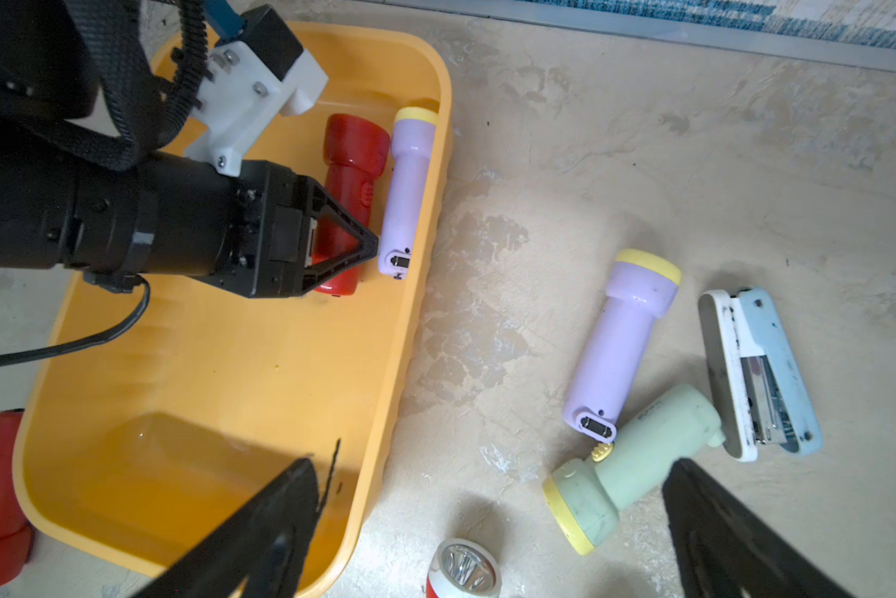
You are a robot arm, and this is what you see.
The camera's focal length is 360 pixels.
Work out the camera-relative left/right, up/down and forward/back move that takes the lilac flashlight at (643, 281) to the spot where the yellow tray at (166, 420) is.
Left: 380 millimeters; down: 111 millimeters; forward: 69 millimeters.
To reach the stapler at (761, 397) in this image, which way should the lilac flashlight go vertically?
Down.
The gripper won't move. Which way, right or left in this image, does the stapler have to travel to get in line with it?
Left.
